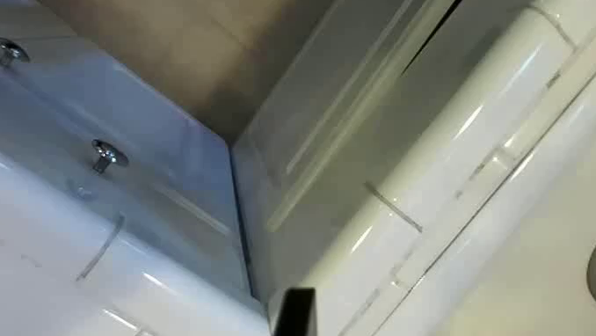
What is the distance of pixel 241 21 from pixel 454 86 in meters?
0.926

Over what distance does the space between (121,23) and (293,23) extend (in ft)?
1.054

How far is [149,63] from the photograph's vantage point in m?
1.301

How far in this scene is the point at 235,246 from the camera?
60.7 centimetres

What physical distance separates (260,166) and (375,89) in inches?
11.85

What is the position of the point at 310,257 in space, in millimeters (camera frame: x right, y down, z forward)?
(9, 65, 463)

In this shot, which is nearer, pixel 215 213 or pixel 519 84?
pixel 519 84

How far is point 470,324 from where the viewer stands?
0.658 m

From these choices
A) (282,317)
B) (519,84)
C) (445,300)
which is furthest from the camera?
(445,300)

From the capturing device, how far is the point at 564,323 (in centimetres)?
67.4

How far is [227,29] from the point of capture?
51.57 inches

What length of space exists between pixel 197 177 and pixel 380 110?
0.280m

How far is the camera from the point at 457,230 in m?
0.433

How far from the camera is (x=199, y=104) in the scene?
4.345 feet

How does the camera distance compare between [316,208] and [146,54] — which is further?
[146,54]

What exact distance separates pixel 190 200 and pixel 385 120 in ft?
0.687

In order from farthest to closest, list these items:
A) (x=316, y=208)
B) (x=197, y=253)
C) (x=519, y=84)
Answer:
1. (x=316, y=208)
2. (x=197, y=253)
3. (x=519, y=84)

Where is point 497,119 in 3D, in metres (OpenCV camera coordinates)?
(0.132, -0.033, 0.420)

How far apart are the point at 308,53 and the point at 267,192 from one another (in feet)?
1.540

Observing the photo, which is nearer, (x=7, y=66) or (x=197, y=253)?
(x=197, y=253)

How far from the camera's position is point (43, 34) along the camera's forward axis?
87.9cm

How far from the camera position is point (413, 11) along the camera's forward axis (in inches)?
26.22

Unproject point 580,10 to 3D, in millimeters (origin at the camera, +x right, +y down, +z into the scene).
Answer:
(182, -101, 410)
